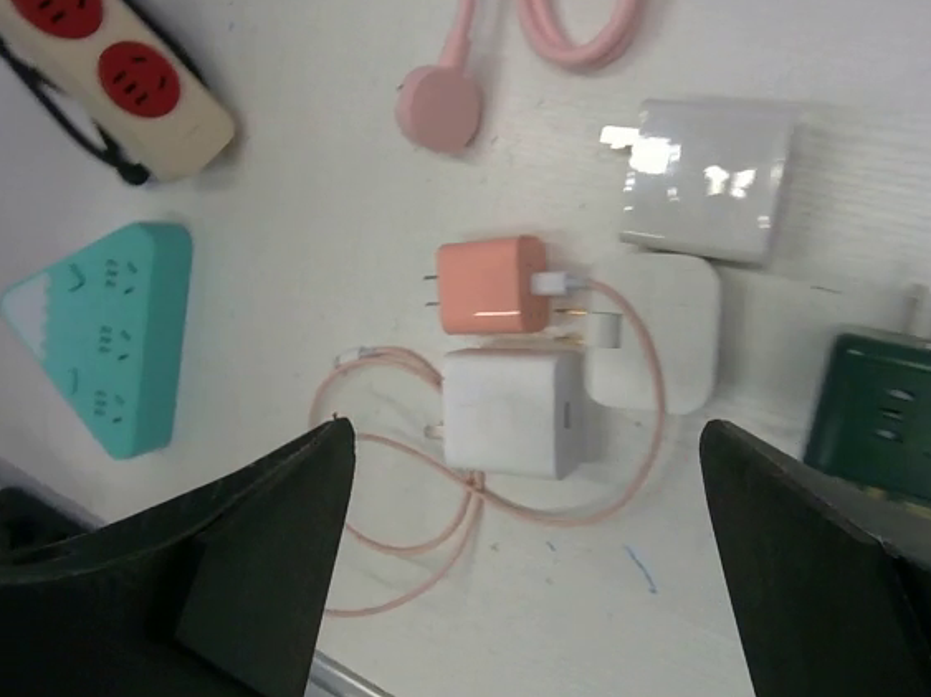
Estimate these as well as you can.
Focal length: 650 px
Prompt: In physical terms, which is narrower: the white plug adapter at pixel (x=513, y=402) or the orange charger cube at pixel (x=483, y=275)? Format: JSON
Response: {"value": "orange charger cube"}

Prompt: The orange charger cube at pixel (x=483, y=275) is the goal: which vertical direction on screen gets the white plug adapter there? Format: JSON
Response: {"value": "up"}

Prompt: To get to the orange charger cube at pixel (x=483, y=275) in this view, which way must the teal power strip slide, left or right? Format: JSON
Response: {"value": "right"}

